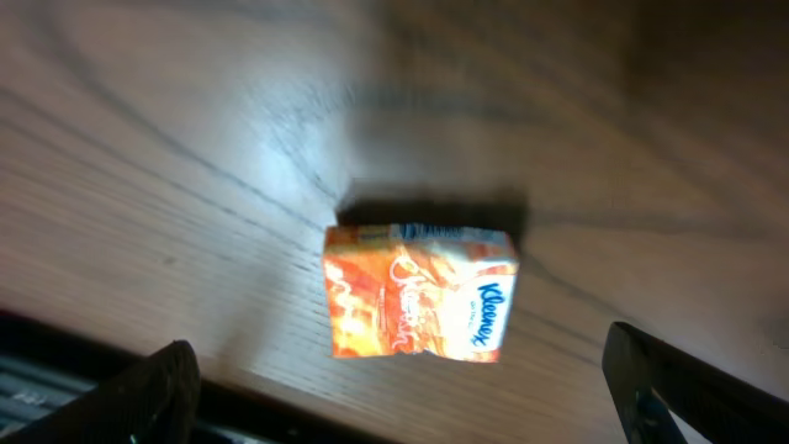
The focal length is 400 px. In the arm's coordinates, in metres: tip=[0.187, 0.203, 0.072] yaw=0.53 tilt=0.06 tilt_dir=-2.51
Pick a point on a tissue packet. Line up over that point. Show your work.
Tissue packet: at (421, 278)
Spot straight below the gripper: (402, 241)
Offset right in the picture ≈ 0.008 m
Offset up in the picture ≈ -0.013 m
Picture right, in the arm's axes = (cos(yaw), sin(yaw)) = (cos(0.53), sin(0.53)) = (0.863, 0.506)
Picture up, in the arm's axes = (-sin(yaw), cos(yaw)) = (-0.506, 0.863)
Move = offset right · picture right + offset up · picture up = 0.008 · (0.863, 0.506) + (-0.013) · (-0.506, 0.863) = (0.013, -0.007) m
Target = tip + move = (0.187, 0.203) + (0.013, -0.007) = (0.200, 0.196) m
Length of the move = √(0.013² + (-0.007)²) = 0.015 m
Lined up already (within 0.02 m)? 0.015 < 0.02, so yes
